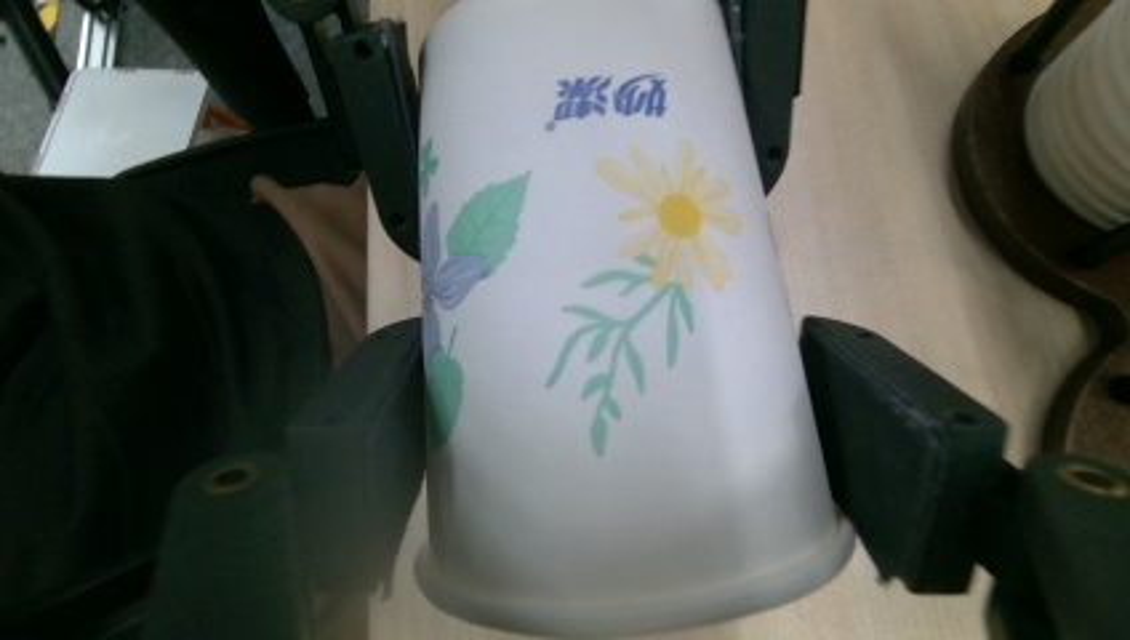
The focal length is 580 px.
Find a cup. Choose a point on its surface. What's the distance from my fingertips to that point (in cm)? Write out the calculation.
Where the fingertips would meet: at (608, 363), depth ~ 11.2 cm
Cup: at (619, 332), depth ~ 6.2 cm
Ahead = object depth - fingertip depth = 6.2 - 11.2 = -5.0 cm
Right of the fingertips ~ -0.3 cm
Down from the fingertips ~ -0.7 cm
Distance = sqrt(ahead**2 + right**2 + down**2) = sqrt((-5.0)**2 + (-0.3)**2 + (-0.7)**2) = 5.1 cm
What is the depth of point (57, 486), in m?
0.212
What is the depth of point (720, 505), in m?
0.061
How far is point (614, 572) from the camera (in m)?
0.060
